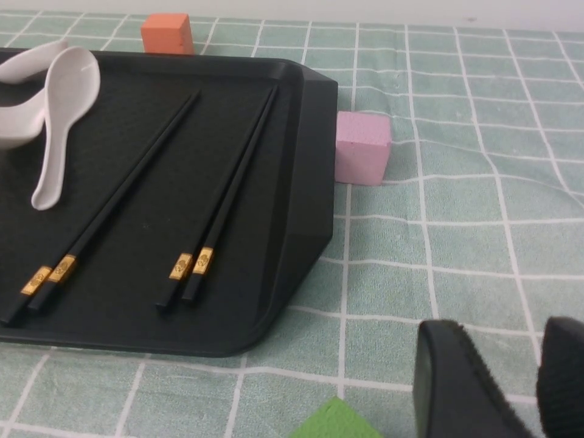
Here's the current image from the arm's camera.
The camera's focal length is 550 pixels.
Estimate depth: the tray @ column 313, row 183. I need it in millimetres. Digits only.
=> 329
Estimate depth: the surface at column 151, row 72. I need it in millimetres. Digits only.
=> 475
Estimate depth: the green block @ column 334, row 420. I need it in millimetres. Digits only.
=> 225
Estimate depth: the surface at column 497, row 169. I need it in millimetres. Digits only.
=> 389
